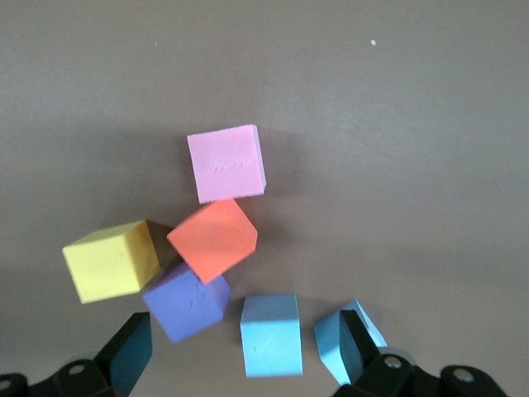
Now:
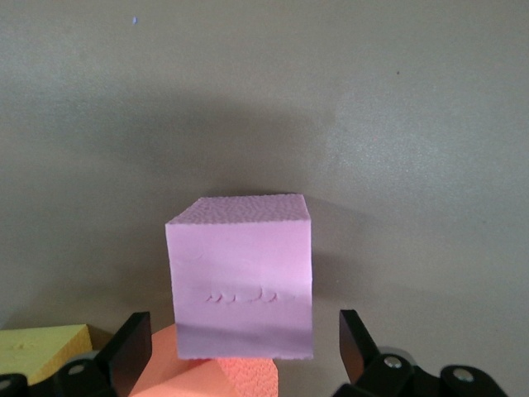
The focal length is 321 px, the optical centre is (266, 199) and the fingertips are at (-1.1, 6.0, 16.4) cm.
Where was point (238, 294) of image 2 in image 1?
[224, 166]
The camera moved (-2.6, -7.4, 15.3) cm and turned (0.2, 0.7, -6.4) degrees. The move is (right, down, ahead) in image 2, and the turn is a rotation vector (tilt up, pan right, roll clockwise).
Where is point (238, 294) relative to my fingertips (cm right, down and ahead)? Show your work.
Same point in image 1: (224, 166)
Lens distortion: small
Without the rotation = (224, 166) rotated by (-0.2, -0.7, 6.4) degrees = (224, 162)
Parallax in y = 162 - 294 = -132 px
Pixels from centre = 162 - 199 = -37 px
Depth = (focal length * move down - pixels from centre * move ahead) / parallax = (321 * (-7.4) - (-37) * 15.3) / (-132) = (-2375.4 - (-566.1)) / (-132) = -1809.3 / (-132) = 13.7 cm
Right of the camera = (x - centre x) * depth / focal length = (238 - 266) * 13.7 / 321 = -1.2 cm
Down from the camera = (y - centre y) * depth / focal length = (294 - 199) * 13.7 / 321 = 4.1 cm
Offset = (right, down, depth) - fingertips = (-1.2, 4.1, 13.7) - (-1.1, 6.0, 16.4) = (-0.1, -1.9, -2.7) cm
If I closed now, would that point be between the fingertips? no
